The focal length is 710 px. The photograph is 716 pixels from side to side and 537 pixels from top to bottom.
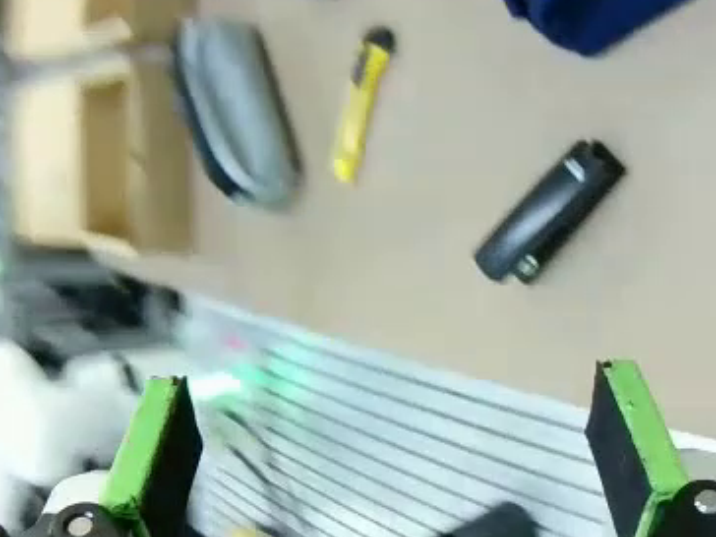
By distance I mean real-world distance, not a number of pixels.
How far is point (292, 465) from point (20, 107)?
71.1 centimetres

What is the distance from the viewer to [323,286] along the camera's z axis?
2.364 ft

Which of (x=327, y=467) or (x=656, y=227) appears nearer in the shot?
(x=656, y=227)

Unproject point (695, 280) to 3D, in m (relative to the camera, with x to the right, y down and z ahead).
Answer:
(0.221, 0.011, 0.437)

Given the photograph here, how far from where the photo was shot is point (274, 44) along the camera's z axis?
0.74m

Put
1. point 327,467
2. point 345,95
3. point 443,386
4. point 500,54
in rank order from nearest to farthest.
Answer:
1. point 500,54
2. point 345,95
3. point 443,386
4. point 327,467

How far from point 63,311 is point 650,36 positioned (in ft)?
8.03

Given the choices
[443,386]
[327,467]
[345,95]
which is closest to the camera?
[345,95]

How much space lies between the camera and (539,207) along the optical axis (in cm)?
47.7

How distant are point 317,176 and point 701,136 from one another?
1.280ft

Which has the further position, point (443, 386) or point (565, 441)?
point (443, 386)

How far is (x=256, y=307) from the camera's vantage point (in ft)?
2.68

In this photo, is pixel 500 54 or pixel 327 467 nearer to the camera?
pixel 500 54

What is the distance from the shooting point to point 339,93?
67.6 centimetres

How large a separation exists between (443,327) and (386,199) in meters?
0.13

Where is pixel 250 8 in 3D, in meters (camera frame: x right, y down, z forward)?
(-0.122, -0.293, 0.770)

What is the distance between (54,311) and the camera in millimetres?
2469

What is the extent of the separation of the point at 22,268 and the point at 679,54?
2.37 meters

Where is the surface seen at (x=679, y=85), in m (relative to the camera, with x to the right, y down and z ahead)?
(0.213, -0.117, 0.431)

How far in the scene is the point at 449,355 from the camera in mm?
605

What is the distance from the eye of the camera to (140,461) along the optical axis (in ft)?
0.37

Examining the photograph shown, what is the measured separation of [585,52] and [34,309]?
237.0cm

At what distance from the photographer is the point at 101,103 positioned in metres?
0.98
